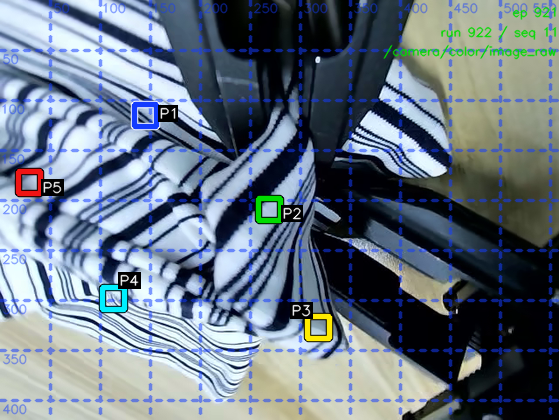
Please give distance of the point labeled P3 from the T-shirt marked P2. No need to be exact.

I get 3 cm.

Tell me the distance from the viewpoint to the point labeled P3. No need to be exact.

Maybe 6 cm.

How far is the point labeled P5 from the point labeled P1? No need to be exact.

My estimate is 5 cm.

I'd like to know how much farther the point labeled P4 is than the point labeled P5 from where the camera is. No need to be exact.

Estimated 5 cm.

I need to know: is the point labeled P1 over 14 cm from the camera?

nope

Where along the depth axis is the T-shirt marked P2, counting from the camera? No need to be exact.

I'd say 6 cm.

